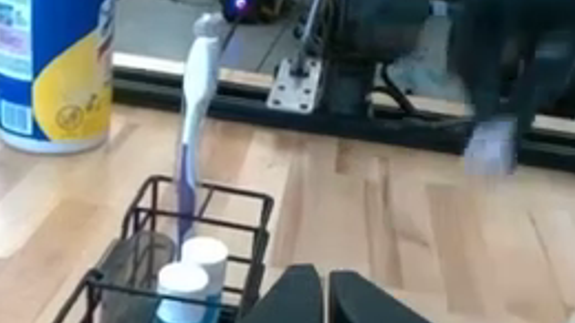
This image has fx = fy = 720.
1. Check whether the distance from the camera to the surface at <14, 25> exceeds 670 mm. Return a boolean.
False
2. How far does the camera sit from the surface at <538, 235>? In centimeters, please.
50.0 cm.
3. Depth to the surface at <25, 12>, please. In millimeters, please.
488 mm.
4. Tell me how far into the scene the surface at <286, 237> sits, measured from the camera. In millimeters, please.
464 mm.
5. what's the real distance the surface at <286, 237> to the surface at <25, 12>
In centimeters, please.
23.7 cm.
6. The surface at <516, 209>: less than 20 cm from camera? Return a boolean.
False
